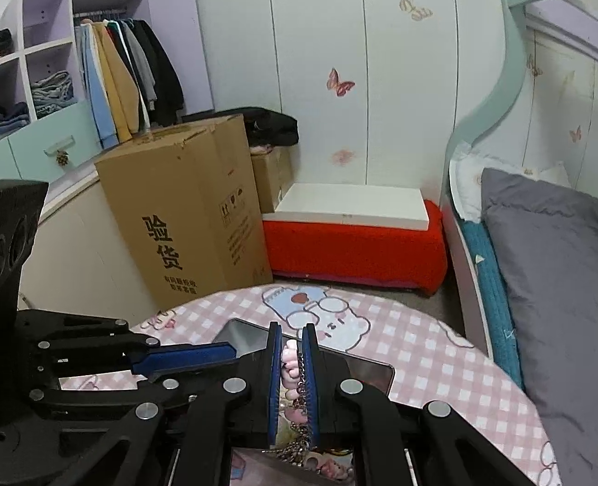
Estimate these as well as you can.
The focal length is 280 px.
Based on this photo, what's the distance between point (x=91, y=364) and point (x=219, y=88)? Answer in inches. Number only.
55.3

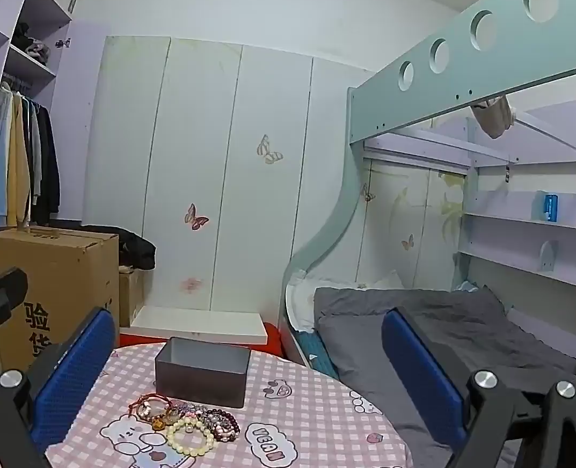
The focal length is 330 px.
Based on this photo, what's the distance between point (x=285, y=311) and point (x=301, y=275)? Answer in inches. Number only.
8.2

